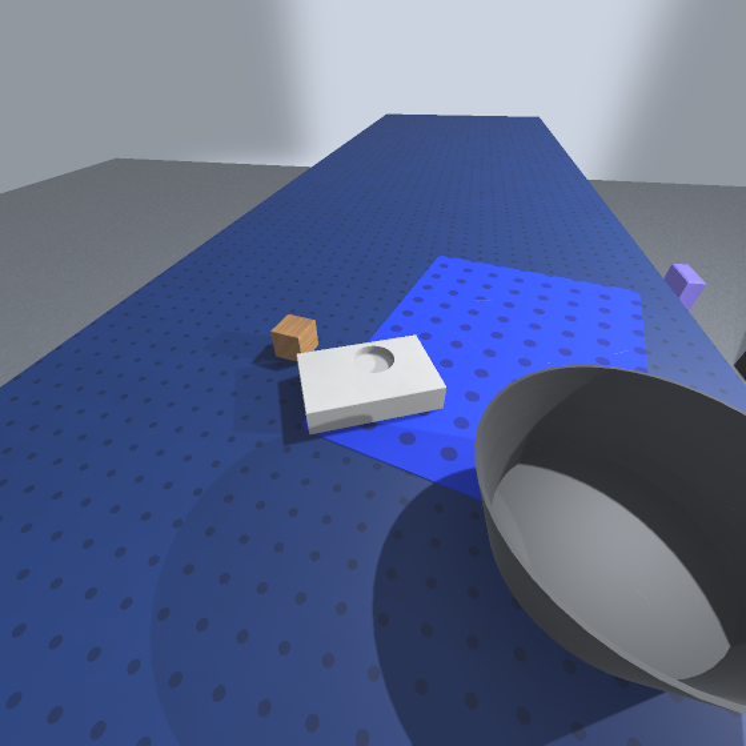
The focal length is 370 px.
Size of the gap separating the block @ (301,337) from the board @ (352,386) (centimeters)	1.3
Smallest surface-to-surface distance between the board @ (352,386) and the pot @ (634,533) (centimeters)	5.1
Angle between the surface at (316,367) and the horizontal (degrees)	0
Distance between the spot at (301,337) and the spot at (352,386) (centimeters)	6.6
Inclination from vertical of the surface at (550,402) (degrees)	16
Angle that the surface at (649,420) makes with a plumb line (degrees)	16
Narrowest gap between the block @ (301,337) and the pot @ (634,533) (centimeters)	15.2
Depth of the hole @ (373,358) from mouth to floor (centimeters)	0.6
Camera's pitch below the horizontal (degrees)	41
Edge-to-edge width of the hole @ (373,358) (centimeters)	3.0
